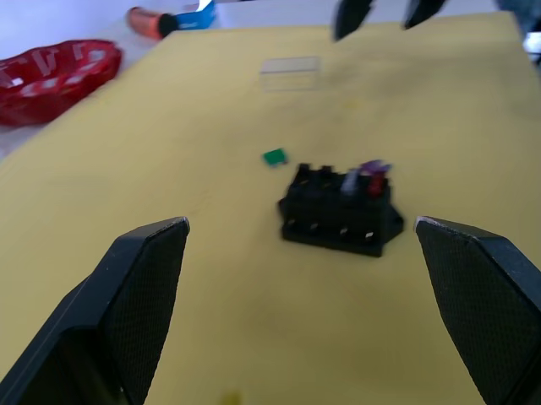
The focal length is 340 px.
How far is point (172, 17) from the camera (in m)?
0.590
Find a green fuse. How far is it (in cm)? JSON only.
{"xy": [275, 158], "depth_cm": 27.6}
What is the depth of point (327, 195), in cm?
19.9
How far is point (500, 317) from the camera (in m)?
0.065
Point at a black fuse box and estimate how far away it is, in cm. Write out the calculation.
Position in the image: (356, 221)
Opposite edges: (279, 200), (402, 219)
Apparent span = sqrt((402 - 279)^2 + (219 - 200)^2) = 124 px
True span: about 7.7 cm
Depth = focal length * true span / apparent span = 340 * 7.7 / 124 = 21.1 cm
